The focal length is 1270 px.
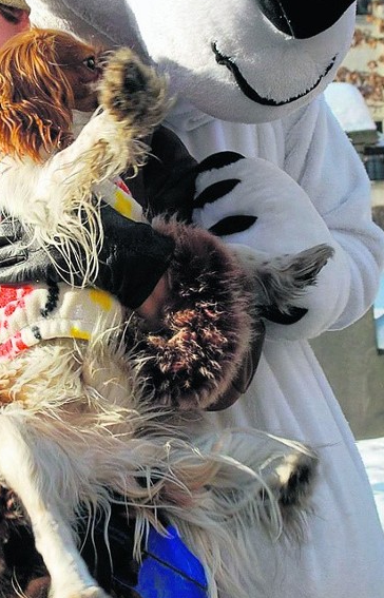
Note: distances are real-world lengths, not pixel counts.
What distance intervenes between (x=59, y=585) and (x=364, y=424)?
5.90m

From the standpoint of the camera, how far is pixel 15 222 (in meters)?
1.47

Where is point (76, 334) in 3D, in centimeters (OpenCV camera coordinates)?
(-13, 4, 146)

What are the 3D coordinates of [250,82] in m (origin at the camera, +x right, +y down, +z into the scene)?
(0.08, -0.28, 1.62)

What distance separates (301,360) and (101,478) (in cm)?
59

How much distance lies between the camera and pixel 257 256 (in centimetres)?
160

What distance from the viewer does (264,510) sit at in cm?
148

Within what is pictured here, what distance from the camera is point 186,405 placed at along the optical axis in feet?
4.90

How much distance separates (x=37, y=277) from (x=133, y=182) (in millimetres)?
242

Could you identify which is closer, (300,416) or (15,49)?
(15,49)

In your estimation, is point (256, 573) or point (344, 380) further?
point (344, 380)

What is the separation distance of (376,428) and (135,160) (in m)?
5.74

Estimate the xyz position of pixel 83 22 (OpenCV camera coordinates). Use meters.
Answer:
(-0.16, -0.40, 1.82)

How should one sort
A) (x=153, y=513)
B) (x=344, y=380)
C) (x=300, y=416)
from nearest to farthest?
(x=153, y=513) < (x=300, y=416) < (x=344, y=380)

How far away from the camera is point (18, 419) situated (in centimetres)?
137

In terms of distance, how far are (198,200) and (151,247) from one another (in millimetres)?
208

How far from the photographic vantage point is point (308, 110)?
2.01 meters

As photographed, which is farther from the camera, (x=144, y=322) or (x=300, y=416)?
(x=300, y=416)

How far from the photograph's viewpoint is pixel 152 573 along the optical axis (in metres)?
1.39

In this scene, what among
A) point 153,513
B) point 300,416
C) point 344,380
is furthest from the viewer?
point 344,380

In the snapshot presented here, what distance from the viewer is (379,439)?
698 centimetres

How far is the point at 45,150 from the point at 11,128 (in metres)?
0.05

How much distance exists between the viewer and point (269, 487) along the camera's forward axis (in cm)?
146
